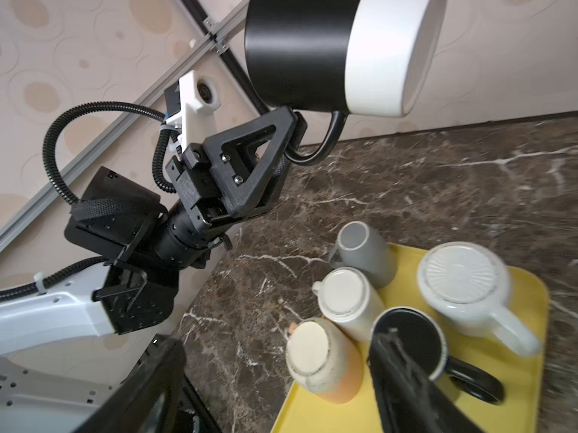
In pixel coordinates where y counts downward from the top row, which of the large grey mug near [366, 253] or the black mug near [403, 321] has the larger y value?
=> The black mug
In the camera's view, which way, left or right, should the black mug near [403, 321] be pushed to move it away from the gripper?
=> Right
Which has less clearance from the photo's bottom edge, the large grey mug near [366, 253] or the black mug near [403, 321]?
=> The black mug
